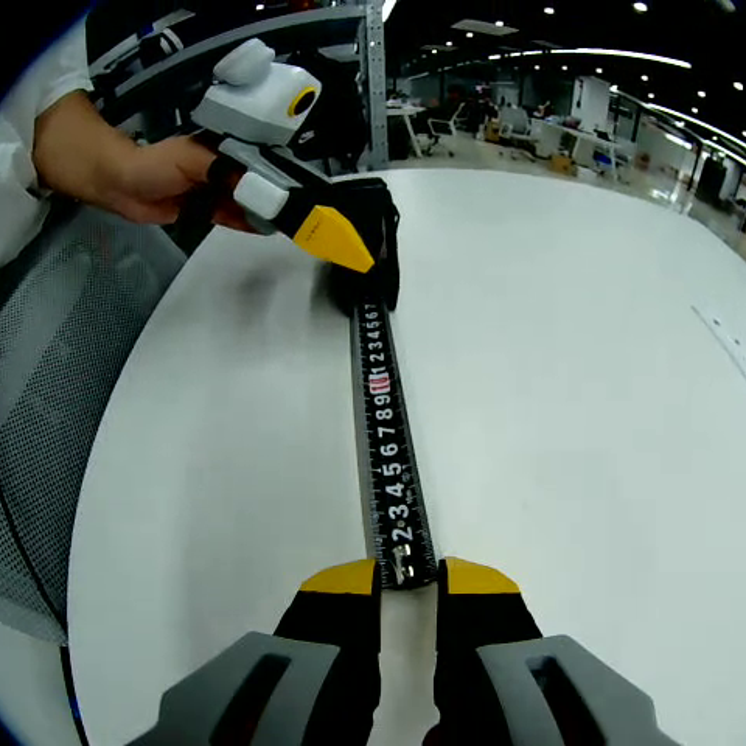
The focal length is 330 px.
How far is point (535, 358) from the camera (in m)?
0.20
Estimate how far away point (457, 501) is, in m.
0.15
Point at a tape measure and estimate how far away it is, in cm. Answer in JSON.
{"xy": [387, 467], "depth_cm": 14.6}
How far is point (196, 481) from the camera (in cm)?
14.7
